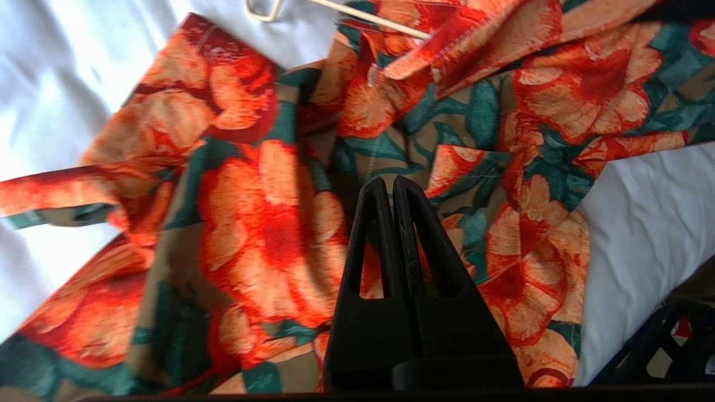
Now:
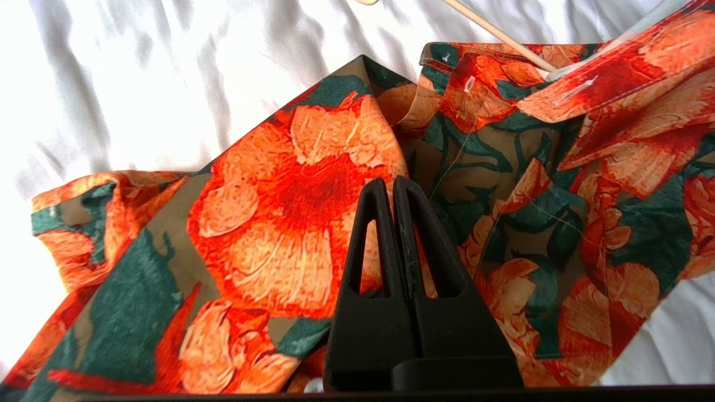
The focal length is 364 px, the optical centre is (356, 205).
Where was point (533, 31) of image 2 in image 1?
out of view
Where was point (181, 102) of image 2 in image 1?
[123, 24]
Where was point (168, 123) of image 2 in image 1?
[115, 42]
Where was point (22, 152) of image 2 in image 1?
out of view
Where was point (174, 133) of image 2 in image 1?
[121, 50]
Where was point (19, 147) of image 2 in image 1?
out of view
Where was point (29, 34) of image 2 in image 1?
out of view
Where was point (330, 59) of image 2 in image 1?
out of view
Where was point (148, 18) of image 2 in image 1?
out of view
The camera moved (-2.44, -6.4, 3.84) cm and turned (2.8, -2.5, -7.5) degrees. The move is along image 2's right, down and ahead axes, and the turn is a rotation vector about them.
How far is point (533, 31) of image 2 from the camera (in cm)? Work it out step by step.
Same point in image 1: out of view, so can't triangulate
Depth ≈ 29.3 cm
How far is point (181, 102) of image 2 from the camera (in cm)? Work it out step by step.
Same point in image 1: (123, 24)
Lens distortion: small
With the camera's turn undone = (123, 24) rotated by (-2.8, 2.5, 7.5) degrees = (173, 24)
Parallax in y = 24 − 102 = -78 px
Pixels from centre = 24 − 205 = -181 px
Depth = (focal length × move down − pixels from centre × move ahead) / parallax = (364 × (-6.4) − (-181) × 3.84) / (-78) = (-2329.6 − (-695.04)) / (-78) = -1634.56 / (-78) = 21.0 cm
